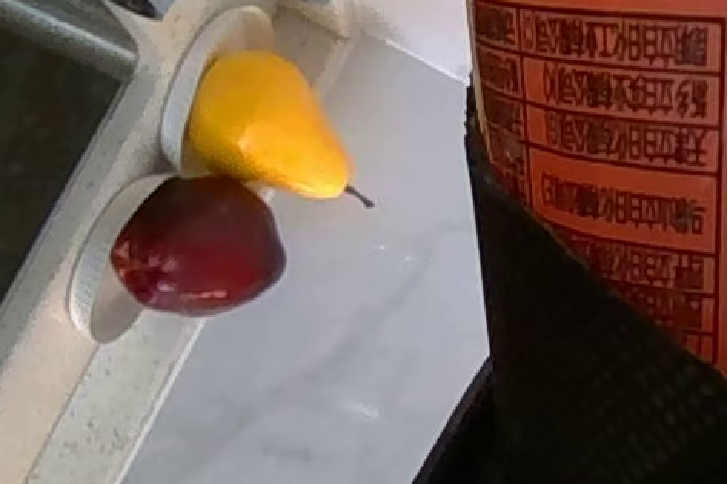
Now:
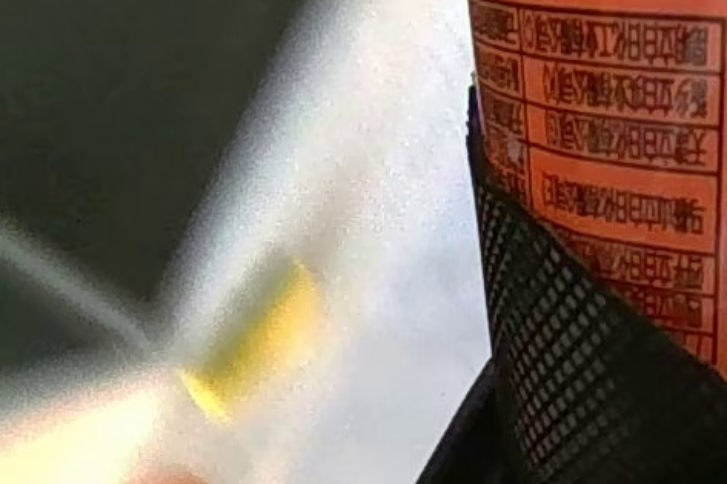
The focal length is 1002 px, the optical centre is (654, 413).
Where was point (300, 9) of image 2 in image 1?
out of view
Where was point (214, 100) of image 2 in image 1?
out of view
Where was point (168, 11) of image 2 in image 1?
out of view
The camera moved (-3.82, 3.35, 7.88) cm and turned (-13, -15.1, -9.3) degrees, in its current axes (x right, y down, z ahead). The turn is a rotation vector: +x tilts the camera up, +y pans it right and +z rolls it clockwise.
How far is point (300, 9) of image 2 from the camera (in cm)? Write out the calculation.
Same point in image 1: out of view, so can't triangulate
Estimated depth ≈ 46.2 cm
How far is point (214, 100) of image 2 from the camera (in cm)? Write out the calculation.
Same point in image 1: out of view, so can't triangulate
Estimated depth ≈ 46.6 cm
